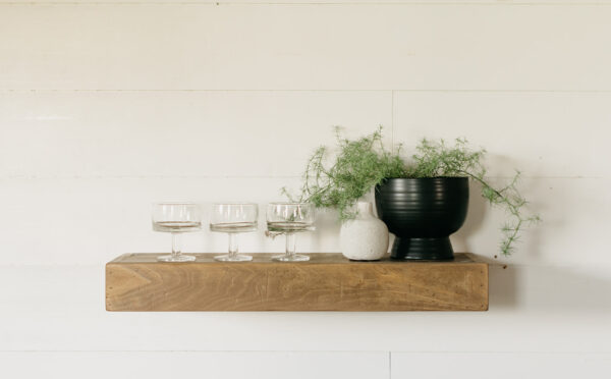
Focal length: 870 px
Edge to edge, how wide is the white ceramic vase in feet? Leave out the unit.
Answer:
0.3
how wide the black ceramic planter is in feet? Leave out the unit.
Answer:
0.5
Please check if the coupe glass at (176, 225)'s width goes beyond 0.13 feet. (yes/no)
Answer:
Yes.
